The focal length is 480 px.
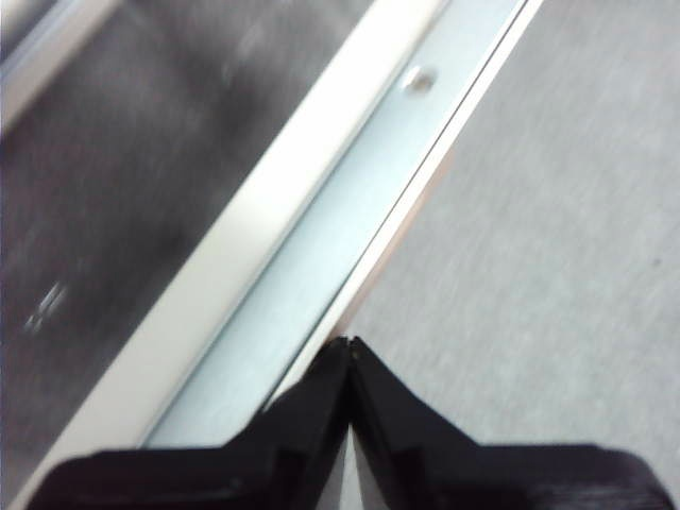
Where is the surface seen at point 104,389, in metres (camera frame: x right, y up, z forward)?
(-0.056, -0.031, 0.112)

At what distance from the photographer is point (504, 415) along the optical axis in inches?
9.33

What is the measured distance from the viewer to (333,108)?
12.8 centimetres

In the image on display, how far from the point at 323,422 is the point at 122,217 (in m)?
0.168

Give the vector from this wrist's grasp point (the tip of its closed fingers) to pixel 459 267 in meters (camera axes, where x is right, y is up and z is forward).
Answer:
(0.055, 0.024, 0.120)

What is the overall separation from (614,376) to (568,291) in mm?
49

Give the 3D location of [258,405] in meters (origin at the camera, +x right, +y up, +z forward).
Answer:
(-0.020, -0.034, 0.111)

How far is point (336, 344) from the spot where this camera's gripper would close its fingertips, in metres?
0.008

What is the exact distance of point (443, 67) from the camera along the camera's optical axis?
12.6 cm

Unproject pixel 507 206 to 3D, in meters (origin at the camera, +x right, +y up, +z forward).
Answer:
(0.083, 0.025, 0.251)

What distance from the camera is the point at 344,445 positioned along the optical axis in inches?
4.47

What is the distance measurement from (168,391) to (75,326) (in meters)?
0.118

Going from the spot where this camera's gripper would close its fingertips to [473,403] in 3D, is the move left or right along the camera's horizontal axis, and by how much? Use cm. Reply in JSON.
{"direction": "right", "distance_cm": 6.0}

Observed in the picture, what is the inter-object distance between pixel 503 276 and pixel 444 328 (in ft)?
0.133

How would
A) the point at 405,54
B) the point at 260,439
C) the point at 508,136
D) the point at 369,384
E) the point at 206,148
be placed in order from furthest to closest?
the point at 508,136, the point at 206,148, the point at 405,54, the point at 369,384, the point at 260,439

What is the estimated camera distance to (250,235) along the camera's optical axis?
121 millimetres

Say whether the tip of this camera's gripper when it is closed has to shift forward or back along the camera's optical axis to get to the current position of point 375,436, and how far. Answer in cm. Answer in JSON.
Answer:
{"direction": "back", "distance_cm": 3.9}

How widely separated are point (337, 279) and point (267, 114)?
14.7 cm

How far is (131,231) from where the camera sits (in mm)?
218

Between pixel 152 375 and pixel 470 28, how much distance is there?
0.389 feet

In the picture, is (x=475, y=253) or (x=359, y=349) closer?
(x=359, y=349)

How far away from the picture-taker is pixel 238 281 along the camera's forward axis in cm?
11.9

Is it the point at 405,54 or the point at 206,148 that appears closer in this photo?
the point at 405,54

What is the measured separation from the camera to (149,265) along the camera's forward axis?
218 mm

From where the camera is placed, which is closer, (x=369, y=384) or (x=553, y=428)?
(x=369, y=384)

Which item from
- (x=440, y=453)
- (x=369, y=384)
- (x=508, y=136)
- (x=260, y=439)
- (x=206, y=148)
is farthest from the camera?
(x=508, y=136)

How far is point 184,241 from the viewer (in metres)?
0.223
